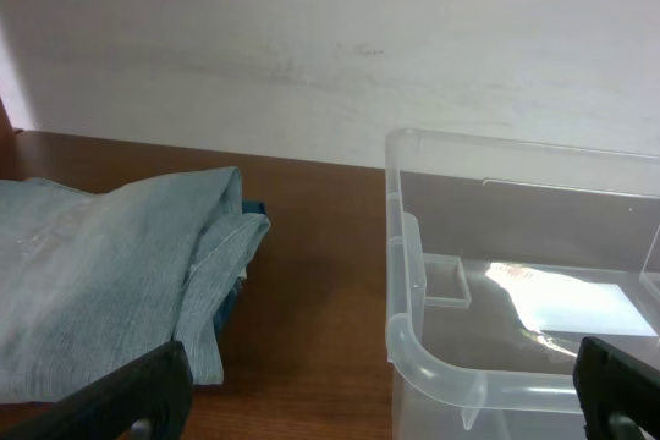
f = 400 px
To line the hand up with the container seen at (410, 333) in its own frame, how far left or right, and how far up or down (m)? Right by 0.010m and down by 0.034m
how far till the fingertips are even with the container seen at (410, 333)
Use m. 0.048m
